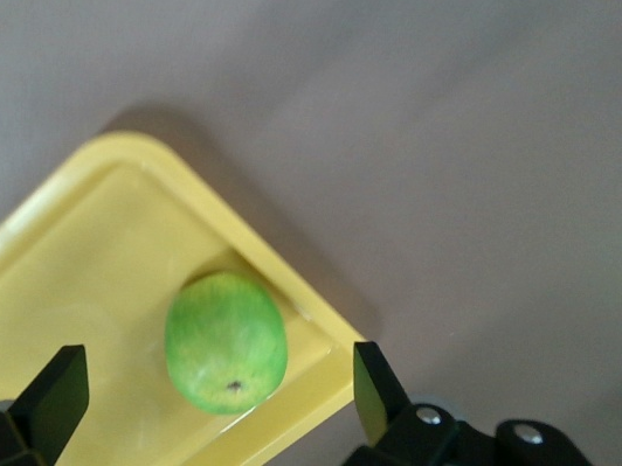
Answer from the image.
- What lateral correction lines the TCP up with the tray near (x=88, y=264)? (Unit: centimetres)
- 9.3 cm left, roughly.
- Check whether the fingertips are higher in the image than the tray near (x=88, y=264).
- No.
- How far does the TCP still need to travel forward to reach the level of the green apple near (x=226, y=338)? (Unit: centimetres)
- 8.8 cm or so.
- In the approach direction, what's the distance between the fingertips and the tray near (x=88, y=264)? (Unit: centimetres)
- 13.0 cm ahead.
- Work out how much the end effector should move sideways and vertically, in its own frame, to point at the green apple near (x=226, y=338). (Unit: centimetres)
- Move 0.2 cm left and 3.6 cm down.
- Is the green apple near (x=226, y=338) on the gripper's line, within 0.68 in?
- No
